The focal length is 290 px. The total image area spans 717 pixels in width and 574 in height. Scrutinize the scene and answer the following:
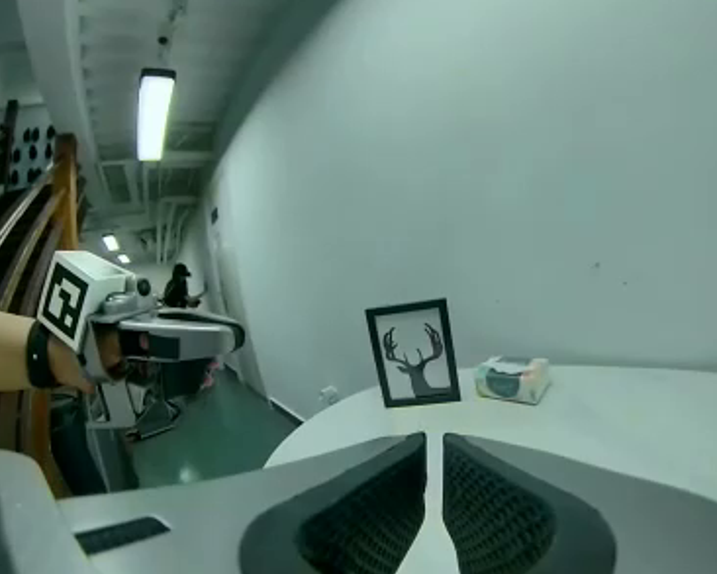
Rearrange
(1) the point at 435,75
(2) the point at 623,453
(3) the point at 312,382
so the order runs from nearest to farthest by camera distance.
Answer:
(2) the point at 623,453
(1) the point at 435,75
(3) the point at 312,382

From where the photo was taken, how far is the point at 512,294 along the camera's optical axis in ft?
2.08

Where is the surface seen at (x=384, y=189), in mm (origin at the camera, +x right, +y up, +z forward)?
(78, 318, 943)

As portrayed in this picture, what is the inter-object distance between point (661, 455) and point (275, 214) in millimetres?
1844

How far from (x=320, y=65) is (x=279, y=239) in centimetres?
92.7

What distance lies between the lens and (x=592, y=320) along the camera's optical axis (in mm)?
483

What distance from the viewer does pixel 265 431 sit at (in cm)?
233.3

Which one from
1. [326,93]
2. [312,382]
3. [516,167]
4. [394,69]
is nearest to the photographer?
[516,167]

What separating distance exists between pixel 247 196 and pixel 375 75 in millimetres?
1467

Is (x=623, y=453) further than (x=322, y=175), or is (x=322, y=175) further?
(x=322, y=175)

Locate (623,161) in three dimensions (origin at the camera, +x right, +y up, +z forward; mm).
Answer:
(480, 249, 389)

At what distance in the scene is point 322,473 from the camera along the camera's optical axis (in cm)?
7.5

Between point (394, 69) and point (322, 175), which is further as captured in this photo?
point (322, 175)

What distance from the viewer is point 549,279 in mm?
553

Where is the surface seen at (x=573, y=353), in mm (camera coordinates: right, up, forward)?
(462, -148, 526)

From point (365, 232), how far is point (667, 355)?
95.3 cm

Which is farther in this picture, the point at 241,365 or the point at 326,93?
the point at 241,365

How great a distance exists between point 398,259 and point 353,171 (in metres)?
0.39

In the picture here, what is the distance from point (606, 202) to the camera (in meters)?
0.43

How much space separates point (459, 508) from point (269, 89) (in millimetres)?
2124

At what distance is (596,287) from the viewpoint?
0.47m

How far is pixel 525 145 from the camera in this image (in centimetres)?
54.7

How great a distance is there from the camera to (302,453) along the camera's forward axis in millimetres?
477
